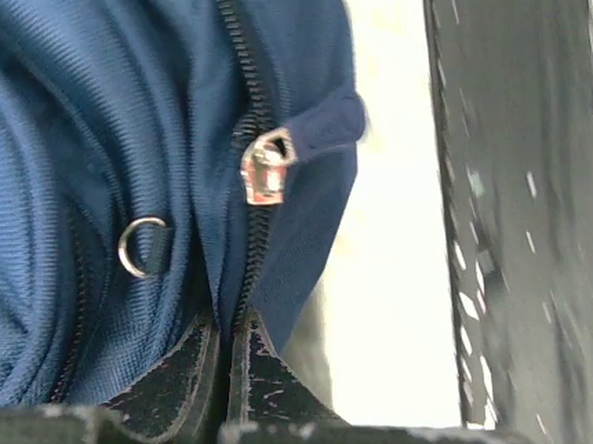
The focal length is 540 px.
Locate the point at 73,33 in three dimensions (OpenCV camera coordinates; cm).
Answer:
(-5.0, -4.2, 11.9)

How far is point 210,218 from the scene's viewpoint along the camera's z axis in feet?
0.392

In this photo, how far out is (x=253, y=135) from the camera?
0.399ft

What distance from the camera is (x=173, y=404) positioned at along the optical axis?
7.9 centimetres

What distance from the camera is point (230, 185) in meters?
0.120

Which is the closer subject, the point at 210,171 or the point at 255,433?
the point at 255,433

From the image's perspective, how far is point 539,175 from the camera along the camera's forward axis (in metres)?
0.239

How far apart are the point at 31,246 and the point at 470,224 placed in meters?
0.190

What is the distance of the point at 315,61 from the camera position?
0.458 feet

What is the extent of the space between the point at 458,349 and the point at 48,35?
0.207 m

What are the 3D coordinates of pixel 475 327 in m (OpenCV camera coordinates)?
(0.080, 0.048, 0.246)

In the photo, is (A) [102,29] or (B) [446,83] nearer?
(A) [102,29]

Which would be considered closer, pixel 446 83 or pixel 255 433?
pixel 255 433

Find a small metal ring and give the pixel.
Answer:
[144, 247]

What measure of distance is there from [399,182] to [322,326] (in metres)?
0.076

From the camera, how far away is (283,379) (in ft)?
0.301

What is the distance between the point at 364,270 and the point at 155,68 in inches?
6.18

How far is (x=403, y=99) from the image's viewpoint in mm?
249
